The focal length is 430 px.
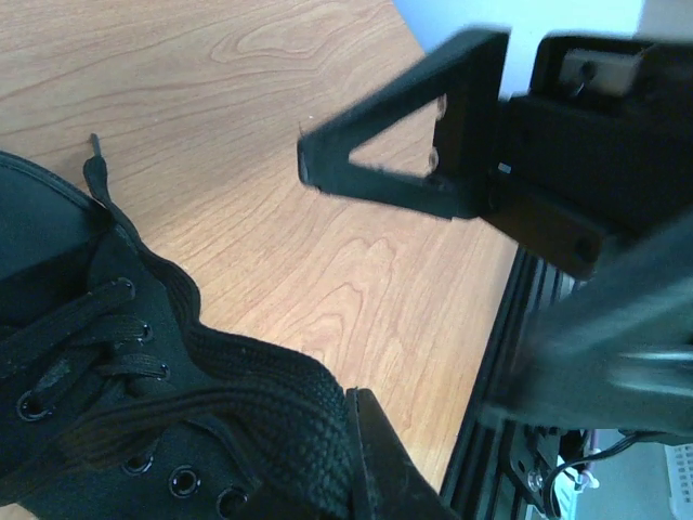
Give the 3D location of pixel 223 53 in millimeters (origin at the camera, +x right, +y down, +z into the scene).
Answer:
(-80, -140, 283)

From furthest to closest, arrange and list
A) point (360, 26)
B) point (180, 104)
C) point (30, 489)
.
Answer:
point (360, 26)
point (180, 104)
point (30, 489)

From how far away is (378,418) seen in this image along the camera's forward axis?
0.238ft

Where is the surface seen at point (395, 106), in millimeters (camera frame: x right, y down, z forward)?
(16, -45, 124)

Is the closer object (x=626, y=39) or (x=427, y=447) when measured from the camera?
(x=626, y=39)

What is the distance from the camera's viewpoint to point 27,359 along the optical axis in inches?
4.75

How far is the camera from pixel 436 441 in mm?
300

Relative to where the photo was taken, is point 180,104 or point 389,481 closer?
point 389,481

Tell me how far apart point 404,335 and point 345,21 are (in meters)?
0.307

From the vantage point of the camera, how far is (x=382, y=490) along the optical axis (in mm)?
53

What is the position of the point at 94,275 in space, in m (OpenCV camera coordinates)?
(-0.086, 0.005, 0.145)

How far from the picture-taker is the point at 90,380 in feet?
0.427

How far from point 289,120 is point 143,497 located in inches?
9.83

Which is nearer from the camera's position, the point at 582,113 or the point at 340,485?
the point at 340,485

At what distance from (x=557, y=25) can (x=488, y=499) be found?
52.2cm

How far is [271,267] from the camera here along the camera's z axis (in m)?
0.251

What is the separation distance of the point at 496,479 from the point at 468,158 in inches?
11.34

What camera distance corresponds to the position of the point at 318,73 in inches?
13.78

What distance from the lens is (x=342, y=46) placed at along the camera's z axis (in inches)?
15.37

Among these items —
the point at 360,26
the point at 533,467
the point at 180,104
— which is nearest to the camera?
the point at 180,104

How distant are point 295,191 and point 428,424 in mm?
188

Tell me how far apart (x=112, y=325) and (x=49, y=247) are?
32mm

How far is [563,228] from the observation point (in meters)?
0.133
